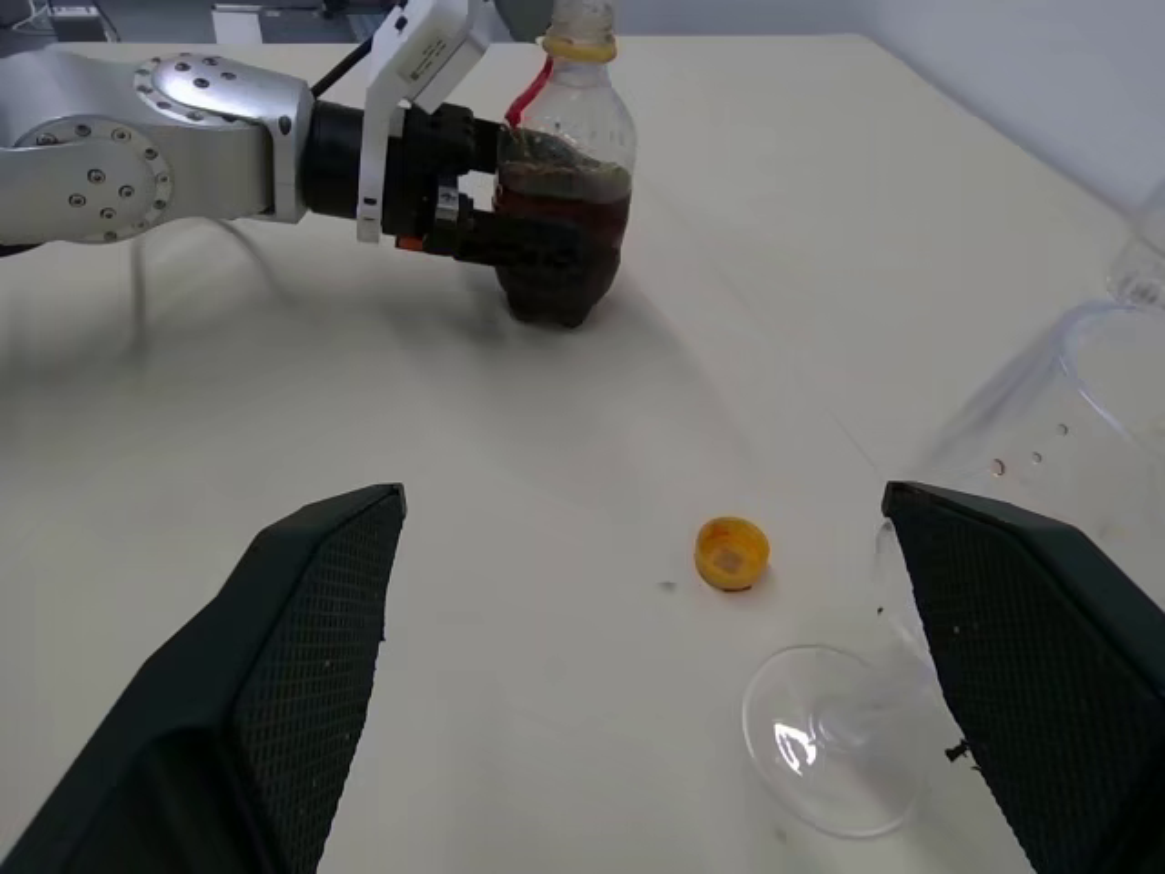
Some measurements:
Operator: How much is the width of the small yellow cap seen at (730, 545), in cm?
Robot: 3.0 centimetres
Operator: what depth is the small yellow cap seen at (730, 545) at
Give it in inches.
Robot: 11.6 inches
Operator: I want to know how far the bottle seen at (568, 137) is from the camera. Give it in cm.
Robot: 31.4 centimetres
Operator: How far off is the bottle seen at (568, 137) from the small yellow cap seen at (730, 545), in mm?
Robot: 192 millimetres
